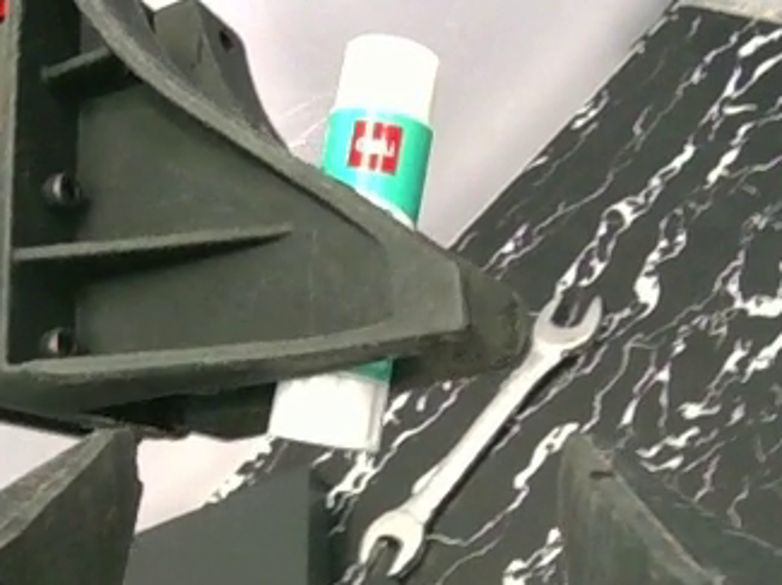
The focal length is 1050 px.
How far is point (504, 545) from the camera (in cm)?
61.3
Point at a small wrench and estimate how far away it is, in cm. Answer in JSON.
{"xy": [398, 530], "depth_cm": 65.5}
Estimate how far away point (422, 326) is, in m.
0.165
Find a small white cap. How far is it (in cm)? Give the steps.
Location: (391, 66)
Opposite edges: (342, 67), (434, 84)
Size in pixels = √((434 - 342)² + (84 - 67)²) = 94 px
Real size ≈ 1.7 cm
Distance = focal length × real size / size in pixels = 1050 × 1.7 / 94 = 19.0 cm
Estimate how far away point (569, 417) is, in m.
0.647
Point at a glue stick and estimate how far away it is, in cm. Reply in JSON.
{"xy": [328, 415], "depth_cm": 18.1}
